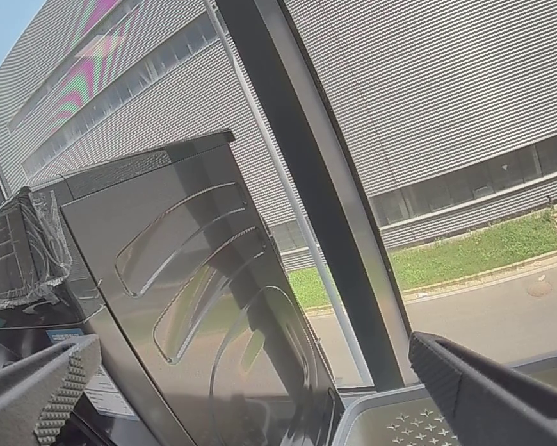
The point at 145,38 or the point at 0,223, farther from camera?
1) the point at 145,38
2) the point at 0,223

1

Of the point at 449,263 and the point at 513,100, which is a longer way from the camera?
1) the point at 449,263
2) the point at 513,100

1

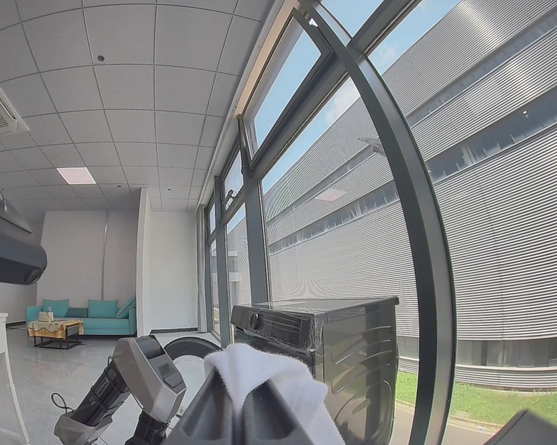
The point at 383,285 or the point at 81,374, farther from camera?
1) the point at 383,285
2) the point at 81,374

2

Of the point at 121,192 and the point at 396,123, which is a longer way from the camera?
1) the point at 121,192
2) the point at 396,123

1

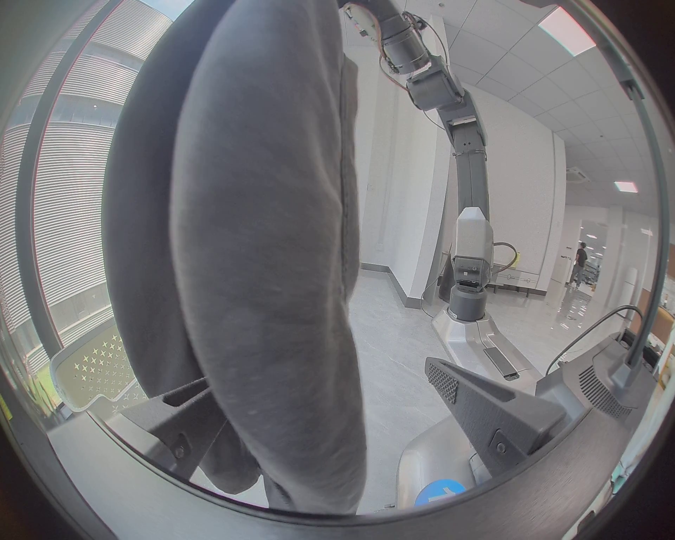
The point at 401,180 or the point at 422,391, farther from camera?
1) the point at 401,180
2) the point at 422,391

1

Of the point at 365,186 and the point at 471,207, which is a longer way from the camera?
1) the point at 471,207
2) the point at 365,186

2

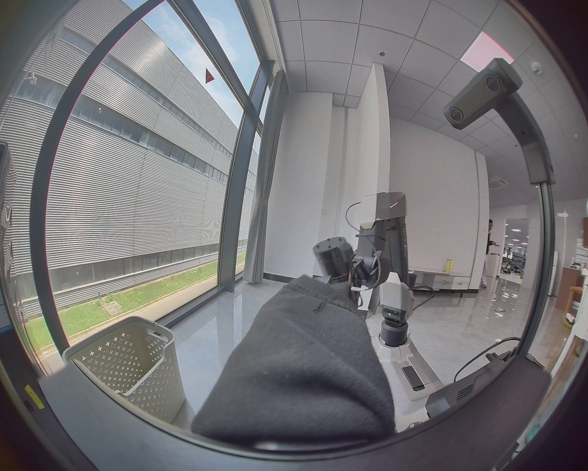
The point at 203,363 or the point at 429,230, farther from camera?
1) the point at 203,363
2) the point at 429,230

2

